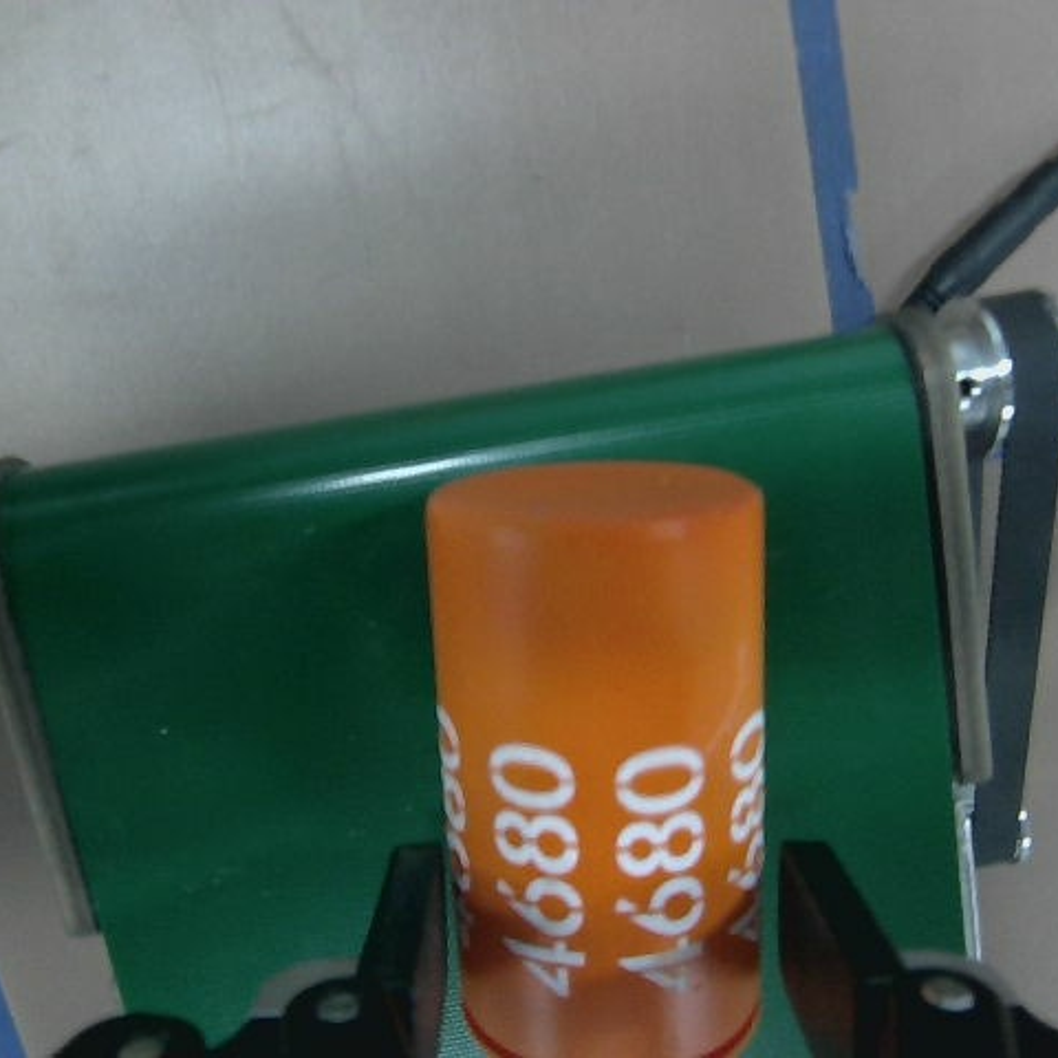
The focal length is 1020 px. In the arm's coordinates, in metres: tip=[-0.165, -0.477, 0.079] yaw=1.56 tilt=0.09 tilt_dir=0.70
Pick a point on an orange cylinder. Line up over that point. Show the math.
Orange cylinder: pixel (594, 585)
Where the gripper would land: (607, 899)
Offset right in the image ~ -0.005 m
Offset up in the image ~ 0.059 m
Image right, in the arm's axes = (cos(yaw), sin(yaw)) = (cos(1.56), sin(1.56)) = (0.011, 1.000)
Image up, in the arm's axes = (-sin(yaw), cos(yaw)) = (-1.000, 0.011)
Move = offset right * image right + offset up * image up = -0.005 * (0.011, 1.000) + 0.059 * (-1.000, 0.011) = (-0.059, -0.004) m
New position = tip + move = (-0.165, -0.477) + (-0.059, -0.004) = (-0.224, -0.481) m
Length of the move = sqrt((-0.059)**2 + (-0.004)**2) = 0.059 m
Already lined up (within 0.02 m)? 0.059 >= 0.02, so no
